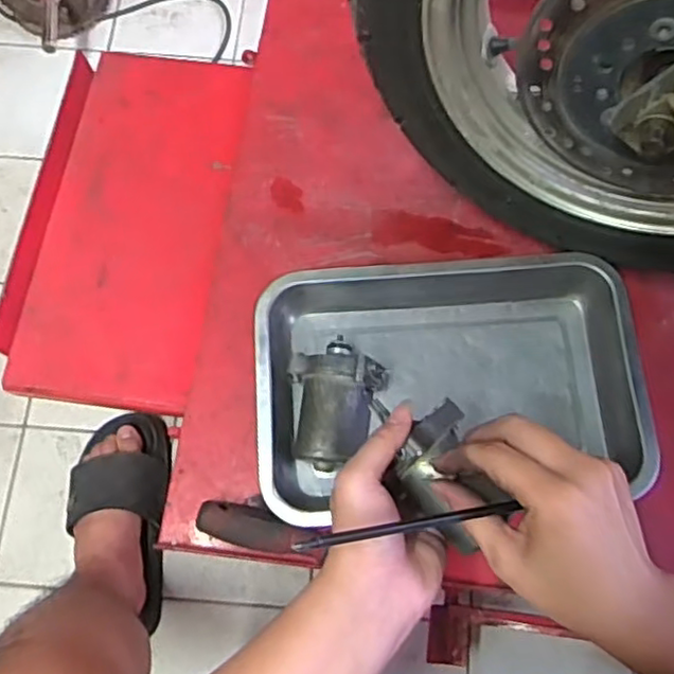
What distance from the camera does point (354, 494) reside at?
394 millimetres

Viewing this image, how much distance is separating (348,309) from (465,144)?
0.572ft

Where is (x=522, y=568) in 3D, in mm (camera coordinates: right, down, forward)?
(101, 126, 372)

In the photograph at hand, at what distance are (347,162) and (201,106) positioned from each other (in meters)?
0.16

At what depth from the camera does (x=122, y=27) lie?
109.4cm

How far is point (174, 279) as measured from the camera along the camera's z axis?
2.092 ft

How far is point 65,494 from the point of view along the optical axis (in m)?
0.88

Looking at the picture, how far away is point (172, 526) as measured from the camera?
1.865ft

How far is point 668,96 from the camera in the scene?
37.6 cm

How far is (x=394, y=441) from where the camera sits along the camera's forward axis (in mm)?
417

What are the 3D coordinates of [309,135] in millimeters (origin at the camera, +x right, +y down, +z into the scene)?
(-26, -194, 676)

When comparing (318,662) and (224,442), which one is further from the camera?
(224,442)

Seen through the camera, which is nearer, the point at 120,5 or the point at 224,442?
the point at 224,442

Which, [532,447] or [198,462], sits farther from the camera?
[198,462]

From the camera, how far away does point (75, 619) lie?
1.757 feet

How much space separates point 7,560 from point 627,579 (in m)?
0.78

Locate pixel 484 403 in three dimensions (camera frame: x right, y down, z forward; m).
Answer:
(0.126, 0.056, 0.588)

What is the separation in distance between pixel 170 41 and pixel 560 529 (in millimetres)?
1001

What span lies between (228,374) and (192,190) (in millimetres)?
188

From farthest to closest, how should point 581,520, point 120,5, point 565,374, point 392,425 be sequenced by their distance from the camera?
point 120,5, point 565,374, point 392,425, point 581,520

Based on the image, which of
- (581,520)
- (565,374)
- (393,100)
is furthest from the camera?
(565,374)

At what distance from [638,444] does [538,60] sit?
0.30m

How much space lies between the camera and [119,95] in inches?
27.89
